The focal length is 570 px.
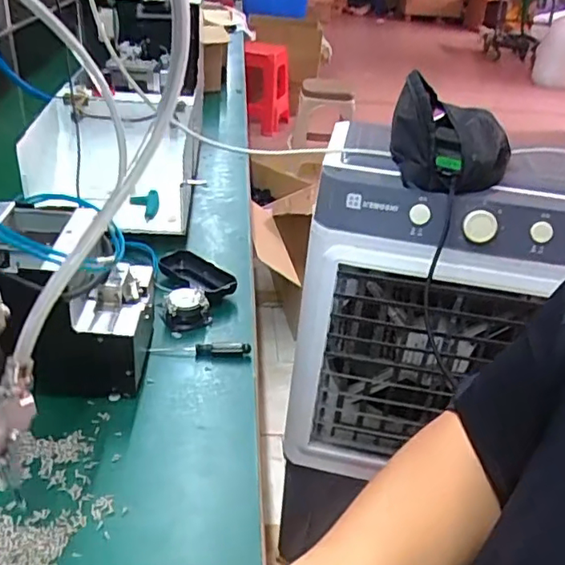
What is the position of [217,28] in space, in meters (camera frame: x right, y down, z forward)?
(-0.169, -0.660, 1.481)

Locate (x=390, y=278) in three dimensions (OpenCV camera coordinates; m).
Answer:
(0.145, -0.005, 0.768)

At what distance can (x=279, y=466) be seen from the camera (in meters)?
1.385

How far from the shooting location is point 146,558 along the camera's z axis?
426 mm

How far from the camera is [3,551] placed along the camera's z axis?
1.376ft

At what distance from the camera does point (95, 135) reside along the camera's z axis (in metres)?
0.913

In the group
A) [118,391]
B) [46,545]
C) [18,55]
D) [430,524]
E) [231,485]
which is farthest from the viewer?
[18,55]

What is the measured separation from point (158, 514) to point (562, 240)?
0.554 metres

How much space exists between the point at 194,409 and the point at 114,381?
0.273 ft

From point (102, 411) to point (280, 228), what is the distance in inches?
59.99

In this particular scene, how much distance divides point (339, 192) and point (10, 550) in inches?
20.71

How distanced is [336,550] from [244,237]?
576 millimetres

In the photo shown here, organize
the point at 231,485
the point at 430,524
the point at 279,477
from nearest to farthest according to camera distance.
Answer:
the point at 430,524 < the point at 231,485 < the point at 279,477

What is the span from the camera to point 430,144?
28.26 inches

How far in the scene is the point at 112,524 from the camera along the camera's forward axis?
1.469ft

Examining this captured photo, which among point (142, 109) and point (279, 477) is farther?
point (279, 477)

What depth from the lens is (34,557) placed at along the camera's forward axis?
1.373ft

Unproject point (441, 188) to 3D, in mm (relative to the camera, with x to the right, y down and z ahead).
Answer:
(198, -117, 713)

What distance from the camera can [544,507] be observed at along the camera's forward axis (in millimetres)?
288

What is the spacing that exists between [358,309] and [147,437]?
1.264 feet

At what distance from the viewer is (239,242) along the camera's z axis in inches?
33.77

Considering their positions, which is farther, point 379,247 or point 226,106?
point 226,106

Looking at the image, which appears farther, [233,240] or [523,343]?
[233,240]
